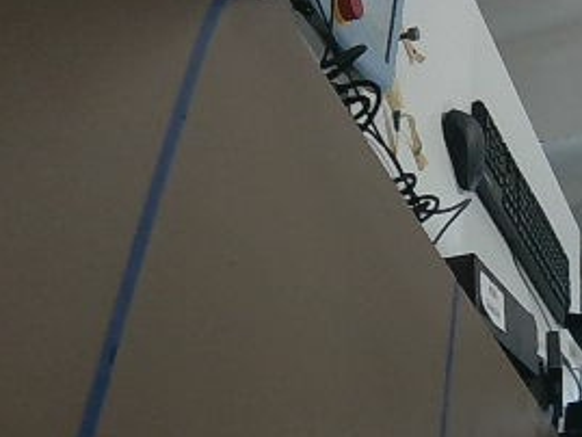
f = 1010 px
the surface at (552, 195)-the surface at (241, 303) closer to camera: the surface at (241, 303)
the surface at (414, 299) range from camera: 83.7 centimeters
the surface at (444, 176) → the surface at (102, 76) length: 79.7 centimeters
closest to lens, the surface at (254, 323) or the surface at (496, 208): the surface at (254, 323)
more distant: the surface at (102, 76) or the surface at (444, 176): the surface at (444, 176)
the surface at (552, 195) distance from the surface at (254, 323): 124.1 centimeters
